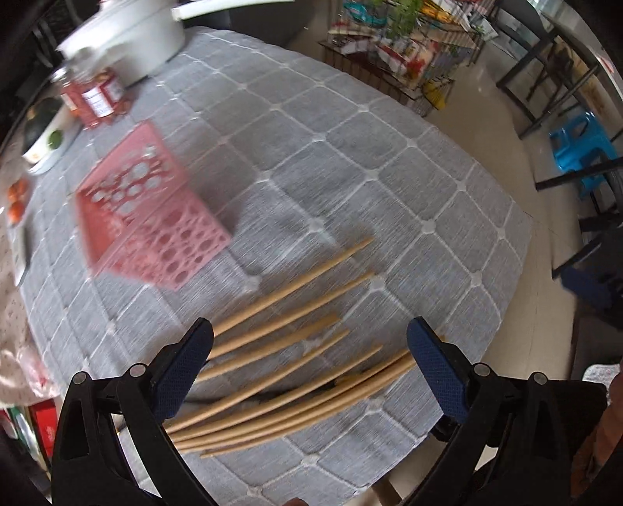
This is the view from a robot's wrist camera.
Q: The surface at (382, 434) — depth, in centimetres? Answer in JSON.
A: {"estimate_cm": 15.0}
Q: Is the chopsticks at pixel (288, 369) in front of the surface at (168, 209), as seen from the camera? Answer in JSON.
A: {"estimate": false}
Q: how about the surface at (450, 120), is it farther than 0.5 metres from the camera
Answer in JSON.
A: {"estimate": true}
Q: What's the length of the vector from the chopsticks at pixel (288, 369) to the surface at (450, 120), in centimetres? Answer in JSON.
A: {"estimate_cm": 89.3}
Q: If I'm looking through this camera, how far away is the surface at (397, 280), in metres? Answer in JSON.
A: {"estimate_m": 0.183}
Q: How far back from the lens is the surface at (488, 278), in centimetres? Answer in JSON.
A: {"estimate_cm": 18.3}
